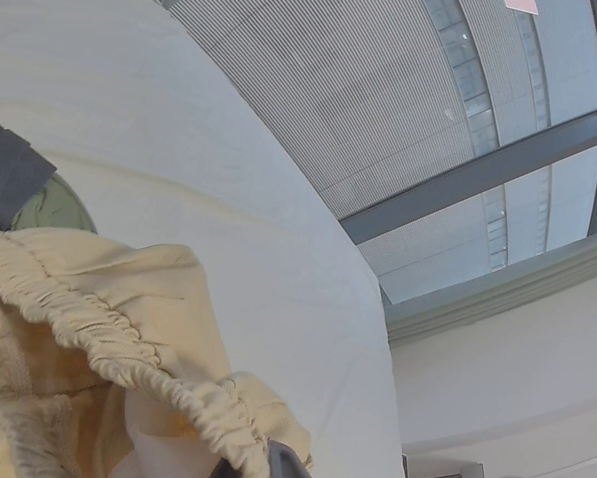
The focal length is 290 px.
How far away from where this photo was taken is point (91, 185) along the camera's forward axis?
30.1 centimetres

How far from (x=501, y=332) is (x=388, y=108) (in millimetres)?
1713

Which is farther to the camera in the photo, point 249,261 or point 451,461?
point 451,461

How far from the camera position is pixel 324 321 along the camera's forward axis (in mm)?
761

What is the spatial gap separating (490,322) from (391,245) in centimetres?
107.7

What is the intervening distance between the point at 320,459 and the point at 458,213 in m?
1.417

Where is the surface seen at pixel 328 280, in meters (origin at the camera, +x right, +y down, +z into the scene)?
(0.096, 0.129, 0.918)

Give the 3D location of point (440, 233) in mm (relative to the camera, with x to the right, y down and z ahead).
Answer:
(796, -51, 1581)

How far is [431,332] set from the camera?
1954mm

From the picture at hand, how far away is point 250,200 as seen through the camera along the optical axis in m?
0.662

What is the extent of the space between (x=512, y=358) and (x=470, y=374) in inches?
12.67

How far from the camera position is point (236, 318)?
1.454 feet

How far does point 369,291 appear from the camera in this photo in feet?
4.540

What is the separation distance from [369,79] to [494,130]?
0.663m

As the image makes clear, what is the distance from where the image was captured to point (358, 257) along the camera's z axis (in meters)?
1.460

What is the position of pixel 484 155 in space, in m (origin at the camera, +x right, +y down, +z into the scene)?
(0.926, -0.442, 1.343)

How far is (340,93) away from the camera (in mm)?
1159

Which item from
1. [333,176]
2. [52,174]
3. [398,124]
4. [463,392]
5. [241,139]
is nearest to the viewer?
[52,174]

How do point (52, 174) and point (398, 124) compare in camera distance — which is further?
point (398, 124)

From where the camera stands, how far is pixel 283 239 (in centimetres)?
74.0

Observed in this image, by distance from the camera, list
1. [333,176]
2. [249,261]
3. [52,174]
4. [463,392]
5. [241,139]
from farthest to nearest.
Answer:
[463,392], [333,176], [241,139], [249,261], [52,174]

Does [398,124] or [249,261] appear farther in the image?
[398,124]

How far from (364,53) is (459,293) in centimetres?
145.2
